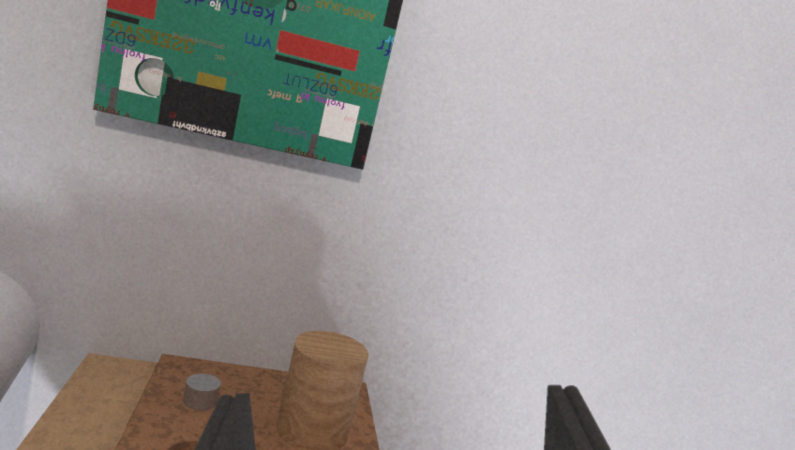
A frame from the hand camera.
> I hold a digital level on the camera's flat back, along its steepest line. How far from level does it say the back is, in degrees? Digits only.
17
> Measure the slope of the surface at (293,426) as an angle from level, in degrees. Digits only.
39
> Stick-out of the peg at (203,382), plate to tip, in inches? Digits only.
0.3
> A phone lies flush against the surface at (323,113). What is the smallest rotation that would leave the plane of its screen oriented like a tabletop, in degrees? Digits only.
0
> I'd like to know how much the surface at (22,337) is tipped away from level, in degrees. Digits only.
83
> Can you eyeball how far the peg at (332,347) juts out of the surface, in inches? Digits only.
1.4
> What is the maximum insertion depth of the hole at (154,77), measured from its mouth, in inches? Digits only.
0.2
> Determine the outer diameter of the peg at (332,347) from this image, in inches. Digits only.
1.1
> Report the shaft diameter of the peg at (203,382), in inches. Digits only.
0.5
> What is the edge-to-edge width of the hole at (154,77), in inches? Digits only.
0.5
